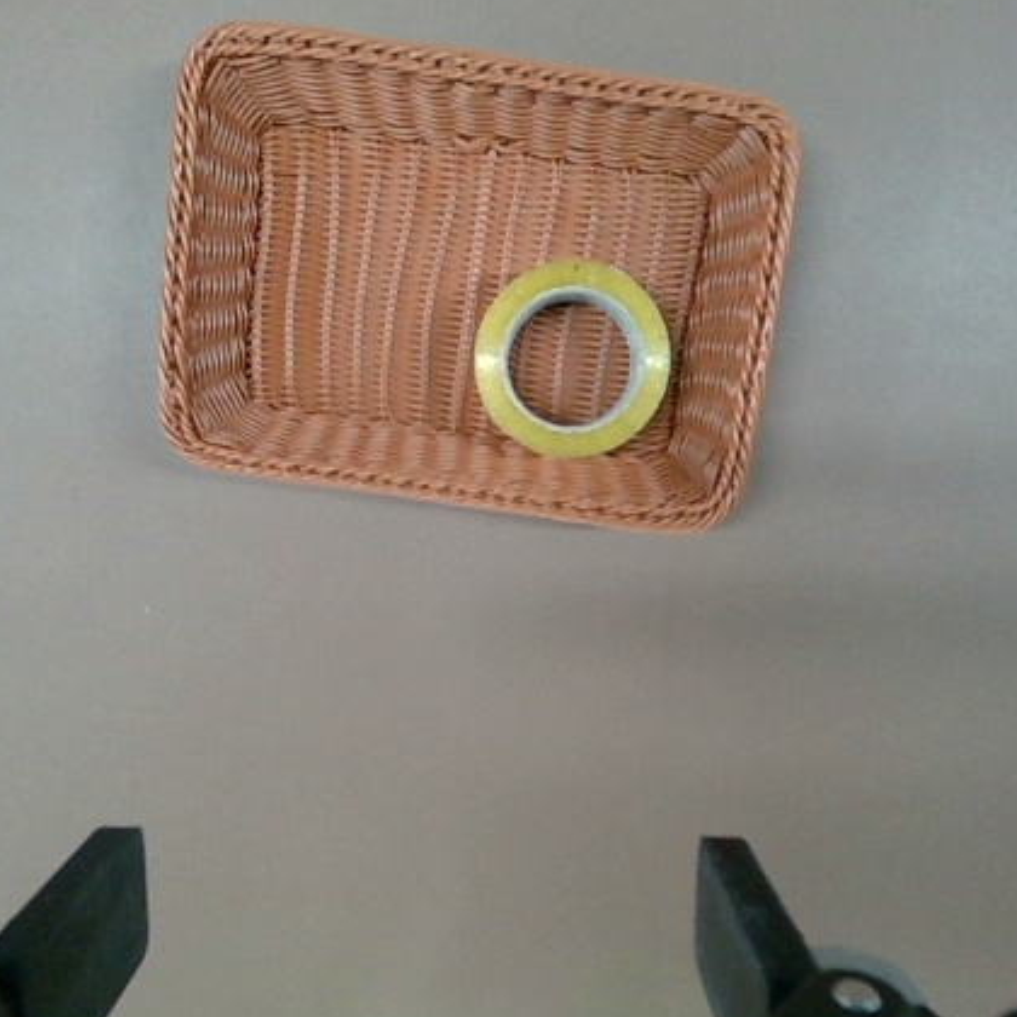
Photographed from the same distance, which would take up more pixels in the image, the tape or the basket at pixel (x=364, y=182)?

the basket

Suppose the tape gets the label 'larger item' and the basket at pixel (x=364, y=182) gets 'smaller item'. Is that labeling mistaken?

yes

